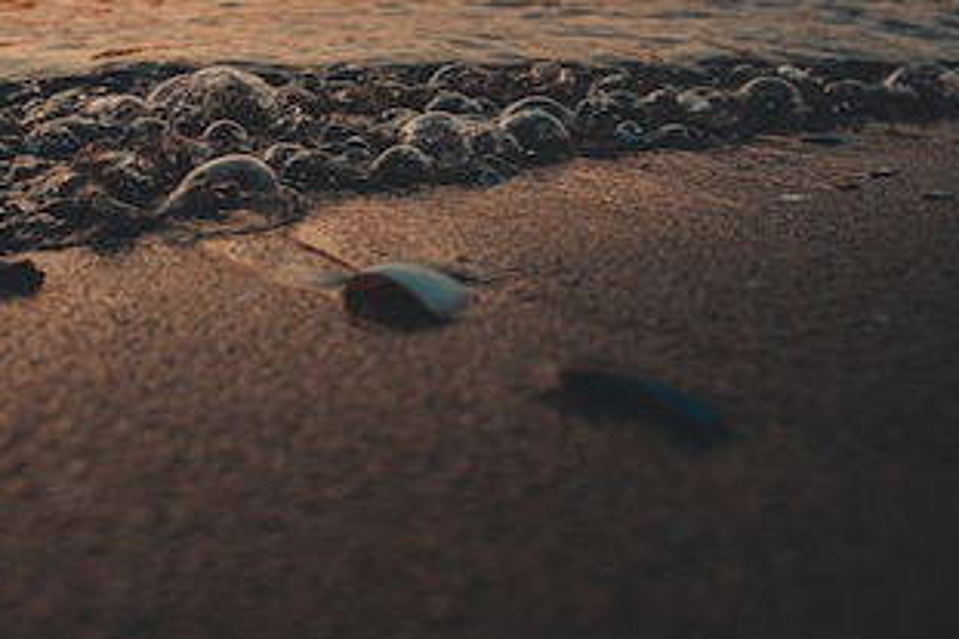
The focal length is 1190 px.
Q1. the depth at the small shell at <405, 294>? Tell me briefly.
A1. Maybe 28.2 centimeters.

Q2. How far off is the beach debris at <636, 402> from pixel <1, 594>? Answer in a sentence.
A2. It comes to 12.1 centimeters.

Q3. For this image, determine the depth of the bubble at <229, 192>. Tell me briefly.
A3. Close to 37.0 centimeters.

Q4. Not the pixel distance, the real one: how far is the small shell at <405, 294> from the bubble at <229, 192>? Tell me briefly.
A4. About 10.6 centimeters, straight-line.

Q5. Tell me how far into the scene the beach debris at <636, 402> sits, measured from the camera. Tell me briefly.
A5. Roughly 23.4 centimeters from the viewpoint.

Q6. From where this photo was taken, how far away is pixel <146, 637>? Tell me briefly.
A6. Approximately 17.4 centimeters.

